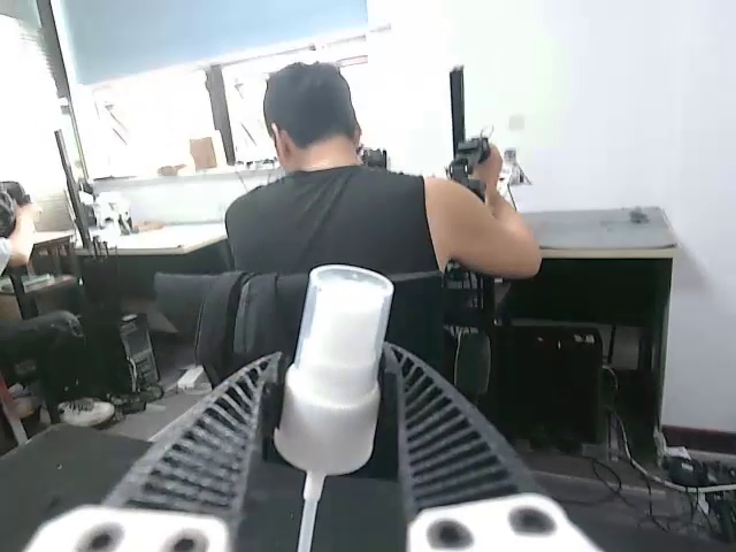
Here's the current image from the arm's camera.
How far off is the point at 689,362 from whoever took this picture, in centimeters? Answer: 147 centimeters
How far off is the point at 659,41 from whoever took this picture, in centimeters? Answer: 136 centimeters
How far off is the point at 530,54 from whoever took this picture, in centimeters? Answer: 155 centimeters
